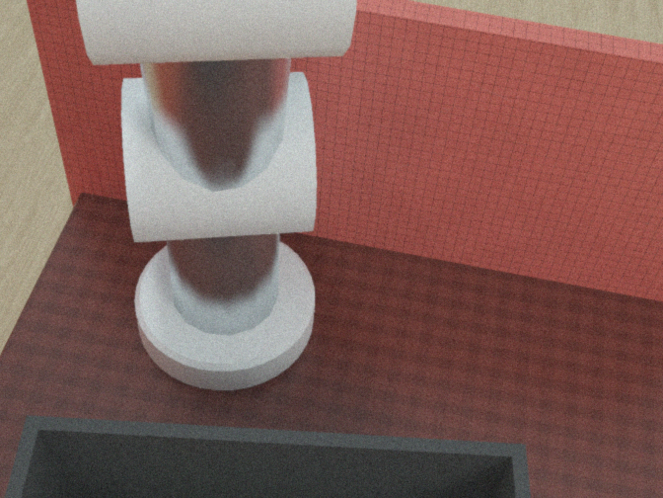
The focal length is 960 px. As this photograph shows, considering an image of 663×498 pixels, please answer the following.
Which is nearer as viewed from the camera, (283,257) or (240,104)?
(240,104)

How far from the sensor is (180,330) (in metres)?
0.719

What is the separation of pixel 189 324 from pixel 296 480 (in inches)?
6.61

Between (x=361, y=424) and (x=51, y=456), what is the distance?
0.231 m

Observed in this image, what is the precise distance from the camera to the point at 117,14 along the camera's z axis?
393 millimetres

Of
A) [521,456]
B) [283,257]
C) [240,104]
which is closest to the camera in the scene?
[240,104]

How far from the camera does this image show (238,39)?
0.415 m

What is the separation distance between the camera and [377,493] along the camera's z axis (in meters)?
0.619

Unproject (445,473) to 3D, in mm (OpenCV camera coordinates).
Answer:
(71, 140, 594)

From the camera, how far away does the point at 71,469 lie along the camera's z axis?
60.7cm

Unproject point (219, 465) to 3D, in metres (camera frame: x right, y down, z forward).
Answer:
(-0.070, 0.135, 0.596)

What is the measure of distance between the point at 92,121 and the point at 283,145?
0.256 metres

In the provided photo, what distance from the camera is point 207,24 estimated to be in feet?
1.324

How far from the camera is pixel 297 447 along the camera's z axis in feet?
1.882

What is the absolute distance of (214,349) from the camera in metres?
0.710

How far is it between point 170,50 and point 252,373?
1.139ft

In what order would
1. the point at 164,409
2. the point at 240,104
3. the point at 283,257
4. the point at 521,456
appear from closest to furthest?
the point at 240,104
the point at 521,456
the point at 164,409
the point at 283,257

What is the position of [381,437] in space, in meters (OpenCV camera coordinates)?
(0.030, 0.113, 0.577)

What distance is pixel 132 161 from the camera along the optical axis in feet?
1.874

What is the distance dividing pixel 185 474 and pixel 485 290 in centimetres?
31.5

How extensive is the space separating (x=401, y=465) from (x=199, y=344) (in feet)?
0.648

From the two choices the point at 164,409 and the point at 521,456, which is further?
the point at 164,409
